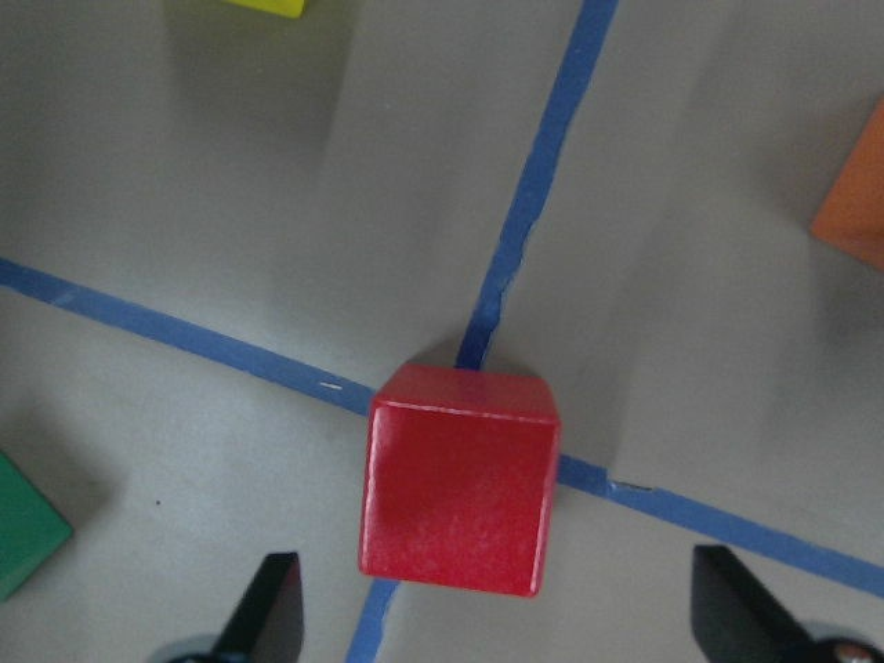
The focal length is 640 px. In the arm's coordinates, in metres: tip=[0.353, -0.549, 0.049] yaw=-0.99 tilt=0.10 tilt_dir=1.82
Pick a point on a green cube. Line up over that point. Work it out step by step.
Green cube: at (35, 531)
Going straight down, the gripper lands at: (492, 554)
Offset right in the image ≈ -0.157 m
Offset up in the image ≈ -0.013 m, after correcting for the viewing angle (in raw pixels, the point is above the landing spot)
Image right, in the arm's axes = (cos(yaw), sin(yaw)) = (cos(-0.99), sin(-0.99)) = (0.549, -0.836)
Image up, in the arm's axes = (-sin(yaw), cos(yaw)) = (0.836, 0.549)
Move = offset right × image right + offset up × image up = -0.157 × (0.549, -0.836) + (-0.013) × (0.836, 0.549) = (-0.097, 0.124) m
New position = tip + move = (0.353, -0.549) + (-0.097, 0.124) = (0.256, -0.425) m
Length of the move = √((-0.097)² + 0.124²) = 0.157 m
Lined up before moving (within 0.02 m)? 0.157 ≥ 0.02, so no
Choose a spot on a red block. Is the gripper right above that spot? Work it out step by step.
Red block: at (462, 462)
Going straight down, the gripper lands at: (492, 554)
Offset right in the image ≈ -0.007 m
Offset up in the image ≈ 0.024 m
Image right, in the arm's axes = (cos(yaw), sin(yaw)) = (cos(-0.99), sin(-0.99)) = (0.549, -0.836)
Image up, in the arm's axes = (-sin(yaw), cos(yaw)) = (0.836, 0.549)
Move = offset right × image right + offset up × image up = -0.007 × (0.549, -0.836) + 0.024 × (0.836, 0.549) = (0.016, 0.019) m
New position = tip + move = (0.353, -0.549) + (0.016, 0.019) = (0.369, -0.530) m
Length of the move = √(0.016² + 0.019²) = 0.025 m
Lined up (within 0.02 m)? 0.025 ≥ 0.02, so no
